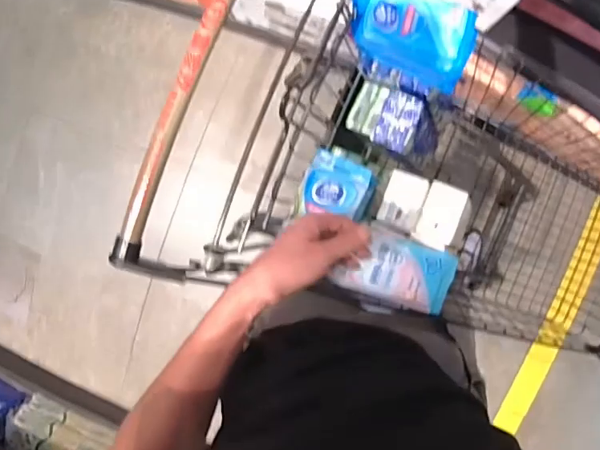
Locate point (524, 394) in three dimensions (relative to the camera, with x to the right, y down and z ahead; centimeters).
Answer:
(70.5, 52.7, 138.1)

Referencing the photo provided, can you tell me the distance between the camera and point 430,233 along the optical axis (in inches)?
25.69

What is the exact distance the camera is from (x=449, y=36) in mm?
552

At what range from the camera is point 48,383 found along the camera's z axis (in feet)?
4.716

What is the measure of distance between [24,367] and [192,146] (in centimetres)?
94.5

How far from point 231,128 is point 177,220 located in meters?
0.299

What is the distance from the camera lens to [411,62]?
0.594 metres

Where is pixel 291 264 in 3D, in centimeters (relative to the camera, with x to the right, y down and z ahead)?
(-0.7, 3.6, 45.0)

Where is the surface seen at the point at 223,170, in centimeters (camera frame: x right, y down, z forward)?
(-21.6, -15.5, 138.7)

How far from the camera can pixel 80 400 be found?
4.608 ft

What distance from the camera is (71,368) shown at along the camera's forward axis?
4.875 feet

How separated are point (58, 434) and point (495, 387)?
133.0 cm

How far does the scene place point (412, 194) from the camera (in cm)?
65.3

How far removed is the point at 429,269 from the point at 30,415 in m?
1.242

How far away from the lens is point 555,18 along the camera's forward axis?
804mm

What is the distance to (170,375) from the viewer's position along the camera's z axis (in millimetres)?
409
